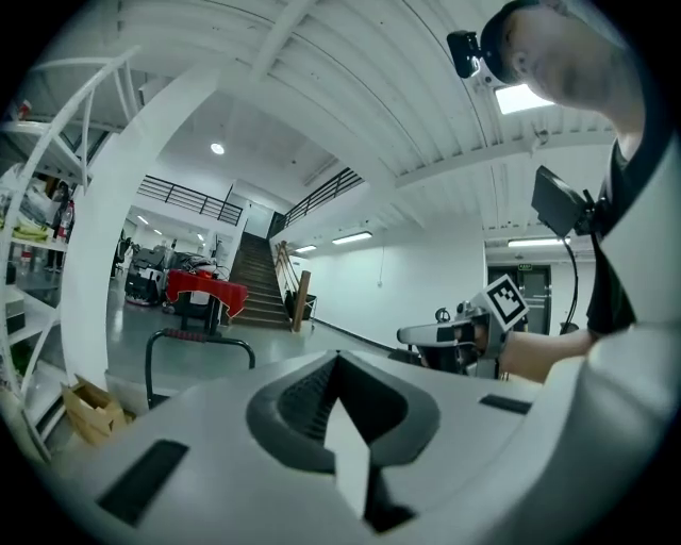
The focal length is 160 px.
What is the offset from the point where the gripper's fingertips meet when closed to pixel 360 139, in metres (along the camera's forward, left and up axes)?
(1.404, -0.244, 1.571)

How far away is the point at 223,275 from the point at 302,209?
3.548 metres

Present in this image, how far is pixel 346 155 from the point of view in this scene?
1.540 metres

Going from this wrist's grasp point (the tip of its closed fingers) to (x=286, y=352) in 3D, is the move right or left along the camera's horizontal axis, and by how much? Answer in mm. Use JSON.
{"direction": "left", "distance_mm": 693}

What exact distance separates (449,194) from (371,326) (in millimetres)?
2807

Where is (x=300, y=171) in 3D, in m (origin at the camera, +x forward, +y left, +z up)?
(5.449, 1.424, 3.857)

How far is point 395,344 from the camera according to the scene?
9.030 feet

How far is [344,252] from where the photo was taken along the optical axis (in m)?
4.510

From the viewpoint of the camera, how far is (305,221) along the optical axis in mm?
3999

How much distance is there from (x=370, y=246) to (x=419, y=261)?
133.1cm

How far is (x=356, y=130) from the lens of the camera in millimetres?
1397

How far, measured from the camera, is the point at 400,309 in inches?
112.73

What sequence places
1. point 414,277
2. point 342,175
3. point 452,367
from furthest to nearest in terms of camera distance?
point 342,175 > point 414,277 > point 452,367

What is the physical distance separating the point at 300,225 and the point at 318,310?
2.541 metres

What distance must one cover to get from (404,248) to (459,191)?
4.827 ft

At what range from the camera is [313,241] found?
520.6cm

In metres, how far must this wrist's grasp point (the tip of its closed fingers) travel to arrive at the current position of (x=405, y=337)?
0.134

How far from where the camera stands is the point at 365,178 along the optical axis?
1.856 m

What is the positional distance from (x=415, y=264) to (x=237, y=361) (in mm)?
3075

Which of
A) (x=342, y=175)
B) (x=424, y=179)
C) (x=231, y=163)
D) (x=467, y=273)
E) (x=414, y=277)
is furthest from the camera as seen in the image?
(x=231, y=163)

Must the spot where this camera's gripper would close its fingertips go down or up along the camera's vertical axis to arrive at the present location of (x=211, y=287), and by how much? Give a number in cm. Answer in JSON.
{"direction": "down", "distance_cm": 10.3}

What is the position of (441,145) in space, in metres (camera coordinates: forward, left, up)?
(1.295, -1.121, 1.394)

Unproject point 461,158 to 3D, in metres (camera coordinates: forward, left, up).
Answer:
(1.288, -1.362, 1.274)

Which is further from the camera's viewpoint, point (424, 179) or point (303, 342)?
point (303, 342)

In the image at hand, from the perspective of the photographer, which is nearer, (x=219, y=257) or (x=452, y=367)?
(x=452, y=367)

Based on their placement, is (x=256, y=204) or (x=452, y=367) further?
(x=256, y=204)

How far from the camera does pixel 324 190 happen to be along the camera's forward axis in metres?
3.956
